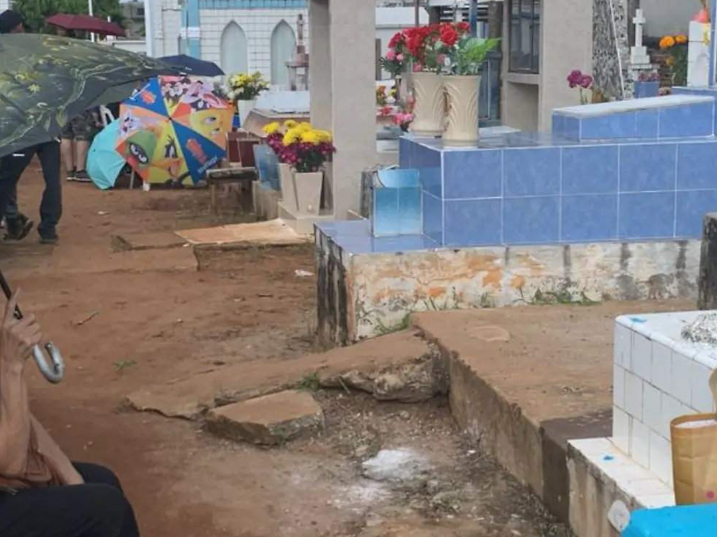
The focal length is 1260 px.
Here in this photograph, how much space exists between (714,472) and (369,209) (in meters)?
5.56

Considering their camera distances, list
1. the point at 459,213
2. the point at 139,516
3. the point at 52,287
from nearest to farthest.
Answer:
1. the point at 139,516
2. the point at 459,213
3. the point at 52,287

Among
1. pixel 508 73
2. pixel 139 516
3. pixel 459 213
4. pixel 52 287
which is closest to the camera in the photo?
pixel 139 516

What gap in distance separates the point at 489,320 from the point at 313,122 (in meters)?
5.69

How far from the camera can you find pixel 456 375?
5.97 m

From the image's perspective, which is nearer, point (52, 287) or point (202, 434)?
point (202, 434)

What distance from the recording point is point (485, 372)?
5.62m

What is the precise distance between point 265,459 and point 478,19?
35.0ft

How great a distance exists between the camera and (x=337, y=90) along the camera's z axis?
10230mm

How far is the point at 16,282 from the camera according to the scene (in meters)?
10.3

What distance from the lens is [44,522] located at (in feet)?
11.3

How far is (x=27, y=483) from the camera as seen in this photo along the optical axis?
3590mm

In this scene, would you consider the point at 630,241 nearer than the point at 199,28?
Yes

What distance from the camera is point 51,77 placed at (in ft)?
11.3

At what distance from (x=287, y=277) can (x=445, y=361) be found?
407 cm

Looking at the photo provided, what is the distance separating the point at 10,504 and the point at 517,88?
9.13 metres

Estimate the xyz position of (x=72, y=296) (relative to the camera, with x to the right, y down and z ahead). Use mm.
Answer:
(-2196, 218, 9668)

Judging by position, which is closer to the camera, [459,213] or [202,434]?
[202,434]

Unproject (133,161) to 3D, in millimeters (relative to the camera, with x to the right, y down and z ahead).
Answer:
(-2935, -1389, 16404)

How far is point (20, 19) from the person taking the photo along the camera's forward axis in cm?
1078

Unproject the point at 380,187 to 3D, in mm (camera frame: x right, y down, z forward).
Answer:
(130, -477, 7387)

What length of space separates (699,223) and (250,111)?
10.9 m

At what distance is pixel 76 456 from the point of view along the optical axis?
5792mm
